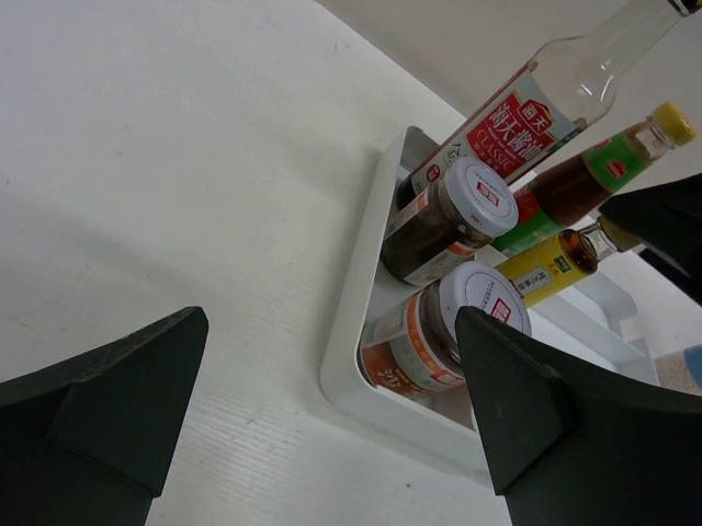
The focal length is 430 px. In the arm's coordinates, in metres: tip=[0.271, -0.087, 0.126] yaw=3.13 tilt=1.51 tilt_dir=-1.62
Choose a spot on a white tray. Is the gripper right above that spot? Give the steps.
White tray: pixel (588, 320)
Where the gripper would land: (215, 405)
Error right in the image: about 0.354 m
Error up in the image: about 0.139 m
Image right, in the arm's axes = (cos(yaw), sin(yaw)) = (cos(3.13), sin(3.13)) = (-1.000, 0.012)
Image up, in the arm's axes = (-sin(yaw), cos(yaw)) = (-0.012, -1.000)
Move = error right * image right + error up * image up = 0.354 * (-1.000, 0.012) + 0.139 * (-0.012, -1.000) = (-0.356, -0.135) m
New position = tip + move = (0.271, -0.087) + (-0.356, -0.135) = (-0.085, -0.222) m
Distance to move = sqrt((-0.356)^2 + (-0.135)^2) = 0.381 m
Lined up (within 0.02 m)? 0.381 >= 0.02, so no
